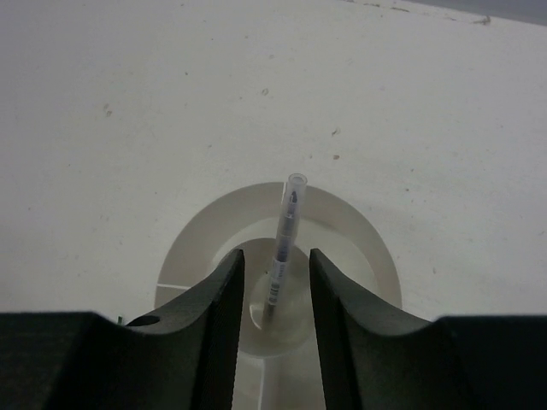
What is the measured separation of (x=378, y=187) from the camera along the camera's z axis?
12.05 inches

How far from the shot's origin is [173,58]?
1.286 feet

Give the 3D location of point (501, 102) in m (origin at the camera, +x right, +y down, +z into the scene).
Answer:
(0.210, -0.103, 0.316)

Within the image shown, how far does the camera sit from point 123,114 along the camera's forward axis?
0.375 m

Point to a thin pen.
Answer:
(283, 243)

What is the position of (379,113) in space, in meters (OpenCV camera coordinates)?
(0.097, -0.096, 0.331)

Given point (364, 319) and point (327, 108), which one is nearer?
point (364, 319)

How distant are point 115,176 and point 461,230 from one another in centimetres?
33.7

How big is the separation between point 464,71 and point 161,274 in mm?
337

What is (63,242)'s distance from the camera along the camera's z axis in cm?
33.4

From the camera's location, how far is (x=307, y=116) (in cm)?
34.1

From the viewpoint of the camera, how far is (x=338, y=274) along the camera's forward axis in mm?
110

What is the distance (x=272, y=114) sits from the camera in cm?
34.8

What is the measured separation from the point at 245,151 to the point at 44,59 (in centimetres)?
30.9

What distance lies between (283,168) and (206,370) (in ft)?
0.871

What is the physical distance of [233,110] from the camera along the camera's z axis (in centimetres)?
35.6

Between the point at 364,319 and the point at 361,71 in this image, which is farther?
the point at 361,71

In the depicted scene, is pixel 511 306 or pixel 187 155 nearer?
pixel 511 306
